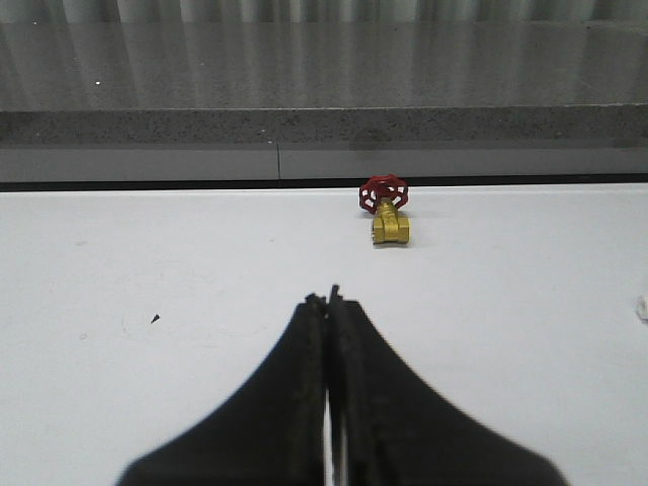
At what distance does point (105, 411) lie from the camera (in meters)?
0.312

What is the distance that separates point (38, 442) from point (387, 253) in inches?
11.81

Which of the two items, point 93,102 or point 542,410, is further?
point 93,102

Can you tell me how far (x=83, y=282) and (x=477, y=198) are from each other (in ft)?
1.323

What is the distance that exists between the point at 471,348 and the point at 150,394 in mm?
221

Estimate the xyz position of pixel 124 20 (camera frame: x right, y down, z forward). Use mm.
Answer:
(-434, -432, 1082)

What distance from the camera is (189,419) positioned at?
12.05 inches

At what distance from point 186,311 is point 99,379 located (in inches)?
3.14

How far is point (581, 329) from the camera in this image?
371mm

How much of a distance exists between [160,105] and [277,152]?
13.7cm

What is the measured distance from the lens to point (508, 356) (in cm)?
34.9

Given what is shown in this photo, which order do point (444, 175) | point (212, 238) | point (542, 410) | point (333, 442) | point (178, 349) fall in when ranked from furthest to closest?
1. point (444, 175)
2. point (212, 238)
3. point (178, 349)
4. point (542, 410)
5. point (333, 442)

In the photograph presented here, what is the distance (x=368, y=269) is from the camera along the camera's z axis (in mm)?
440

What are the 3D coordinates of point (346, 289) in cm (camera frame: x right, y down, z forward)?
(1.8, 5.8, 41.8)

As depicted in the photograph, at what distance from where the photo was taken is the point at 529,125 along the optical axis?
0.548 m

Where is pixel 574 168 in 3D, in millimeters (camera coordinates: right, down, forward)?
(288, -60, 578)

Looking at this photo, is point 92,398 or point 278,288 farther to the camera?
point 278,288

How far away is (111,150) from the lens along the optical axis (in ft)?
1.847

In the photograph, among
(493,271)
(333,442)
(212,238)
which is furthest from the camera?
(212,238)

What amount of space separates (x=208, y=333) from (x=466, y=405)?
0.616 feet

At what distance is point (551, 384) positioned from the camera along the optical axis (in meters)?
0.327

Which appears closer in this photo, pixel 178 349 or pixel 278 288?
pixel 178 349

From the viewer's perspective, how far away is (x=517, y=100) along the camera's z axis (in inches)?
21.68
